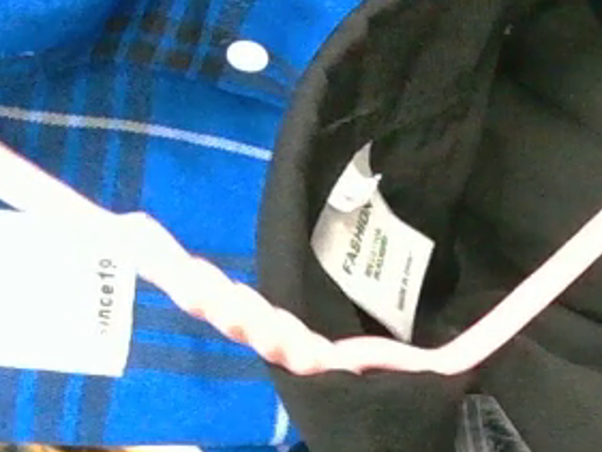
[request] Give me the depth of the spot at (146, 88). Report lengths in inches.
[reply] 10.1
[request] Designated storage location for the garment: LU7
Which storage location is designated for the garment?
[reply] The designated storage location for the garment is LU7.
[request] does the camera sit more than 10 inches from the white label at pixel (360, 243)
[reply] No
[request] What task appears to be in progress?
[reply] Handling clothes and a hanger.
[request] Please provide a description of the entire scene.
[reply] A pale pink hanger with a ridged section crosses the view in front of two pieces of fabric. On the left is blue plaid cloth with a white button and a white label reading "since19", and on the right is black or very dark cloth with a white tag bearing the word "FASHION". A small part of a dark gripper appears at the lower edge.
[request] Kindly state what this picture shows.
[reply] The picture shows a close view of a pale pink hanger in front of a blue plaid garment and a dark garment, both with white labels.
